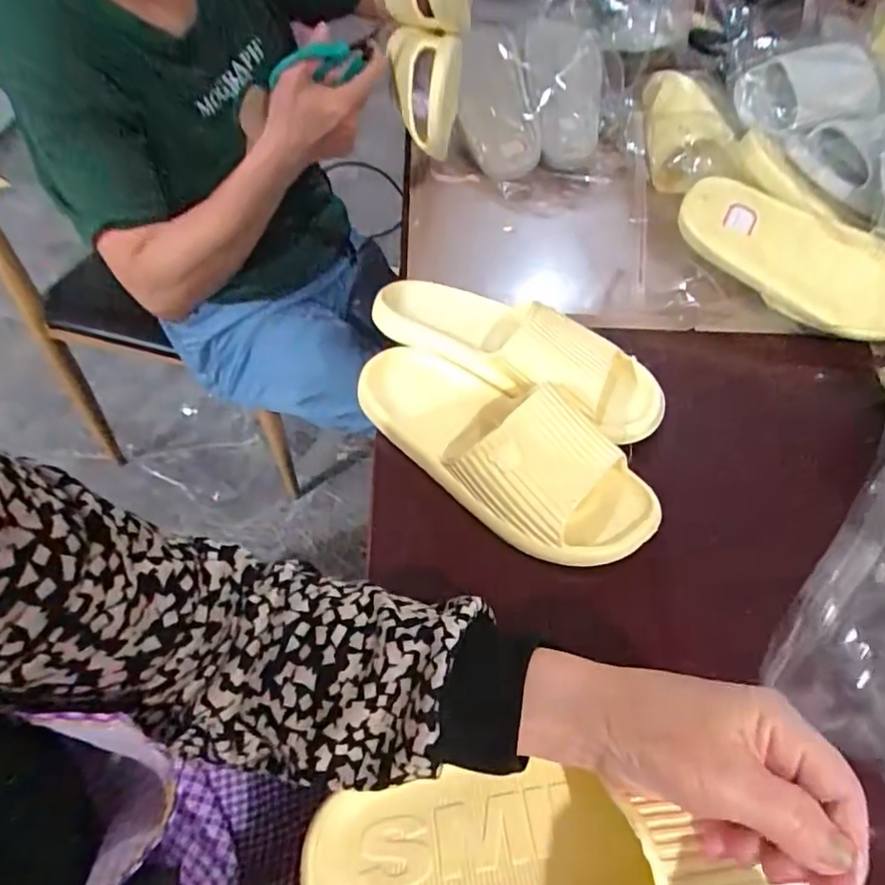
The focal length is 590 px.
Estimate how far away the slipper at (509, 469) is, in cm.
44.5
